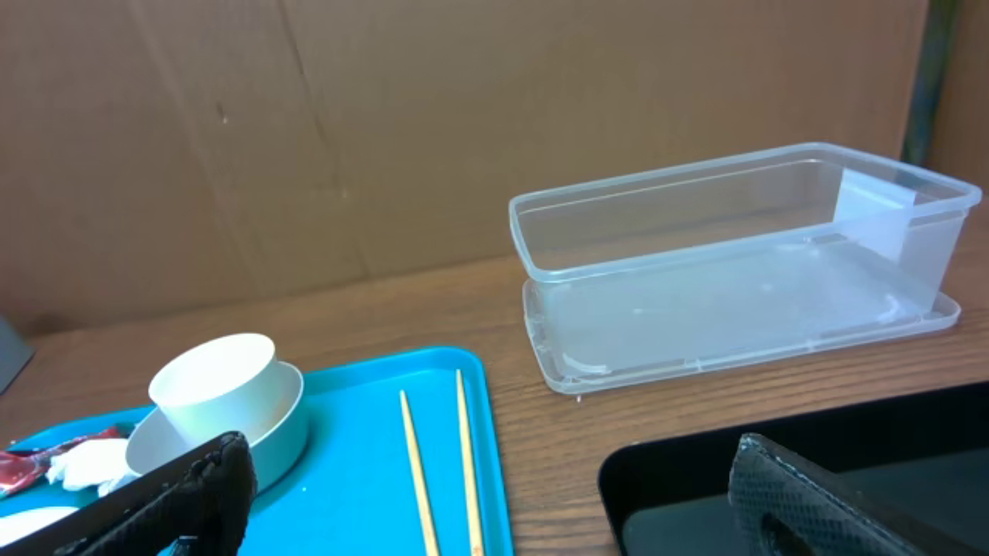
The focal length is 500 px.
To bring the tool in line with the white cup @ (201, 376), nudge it left.
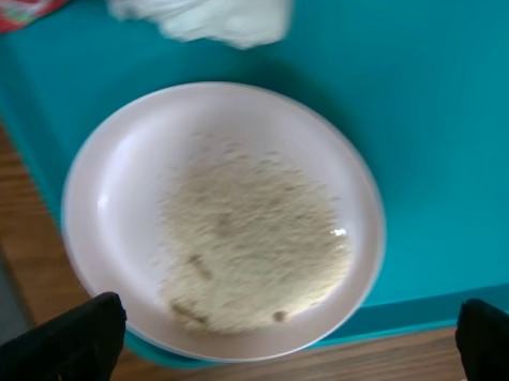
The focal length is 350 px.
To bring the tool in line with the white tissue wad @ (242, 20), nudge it left.
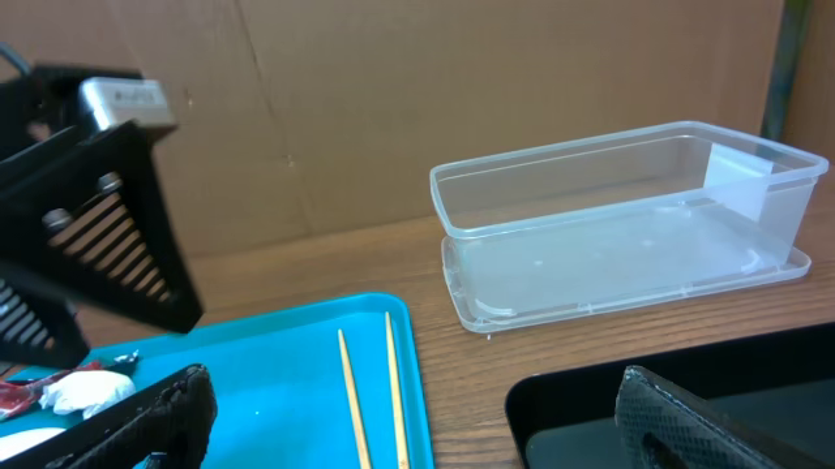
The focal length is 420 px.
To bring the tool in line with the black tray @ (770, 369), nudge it right.
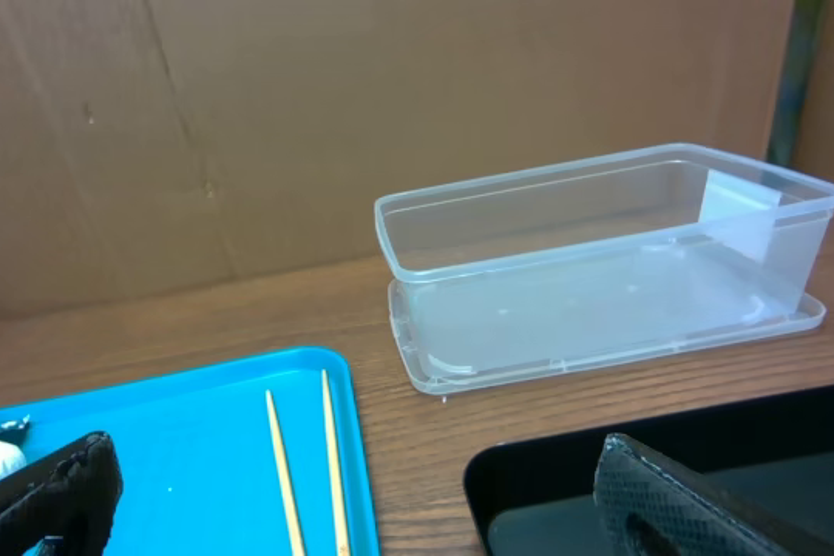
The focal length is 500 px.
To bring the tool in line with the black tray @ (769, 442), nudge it right.
